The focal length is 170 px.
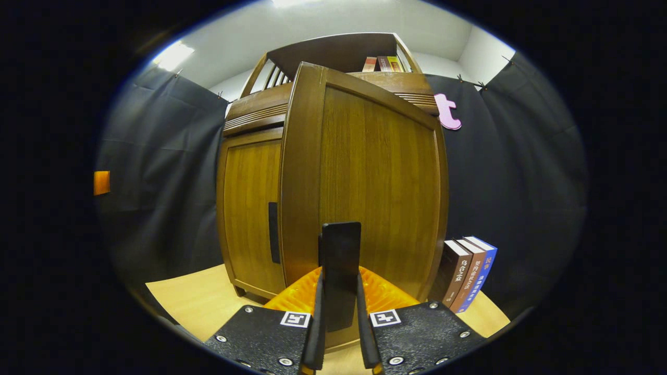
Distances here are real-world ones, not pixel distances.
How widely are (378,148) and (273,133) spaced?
27.8cm

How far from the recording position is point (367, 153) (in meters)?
0.196

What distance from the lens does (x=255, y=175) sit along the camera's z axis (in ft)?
1.227

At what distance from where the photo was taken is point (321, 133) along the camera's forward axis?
0.167 meters

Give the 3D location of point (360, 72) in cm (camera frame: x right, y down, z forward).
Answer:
(6.6, -34.3, 31.6)

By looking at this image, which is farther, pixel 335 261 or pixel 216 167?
pixel 216 167

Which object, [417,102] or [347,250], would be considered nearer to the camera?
[347,250]

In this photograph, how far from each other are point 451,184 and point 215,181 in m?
1.504

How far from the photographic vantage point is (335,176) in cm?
17.6

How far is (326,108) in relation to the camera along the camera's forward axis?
169 millimetres

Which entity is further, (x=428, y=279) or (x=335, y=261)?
(x=428, y=279)

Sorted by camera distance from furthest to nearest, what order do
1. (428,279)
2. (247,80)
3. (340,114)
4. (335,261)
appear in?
(247,80) > (428,279) > (340,114) > (335,261)

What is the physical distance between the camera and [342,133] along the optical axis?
0.590 feet

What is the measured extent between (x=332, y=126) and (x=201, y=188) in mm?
1171

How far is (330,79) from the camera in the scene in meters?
0.167

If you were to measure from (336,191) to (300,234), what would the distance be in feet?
0.208

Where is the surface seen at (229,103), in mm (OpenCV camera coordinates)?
(-970, -921, 1093)

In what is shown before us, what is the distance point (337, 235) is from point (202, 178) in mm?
1226

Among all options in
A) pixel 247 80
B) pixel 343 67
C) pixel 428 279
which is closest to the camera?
pixel 428 279

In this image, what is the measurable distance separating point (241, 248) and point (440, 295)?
59.3 cm

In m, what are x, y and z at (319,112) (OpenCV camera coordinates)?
(-0.017, -0.098, 0.163)

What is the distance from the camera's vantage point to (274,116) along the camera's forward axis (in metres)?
0.358

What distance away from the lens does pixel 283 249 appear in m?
0.143
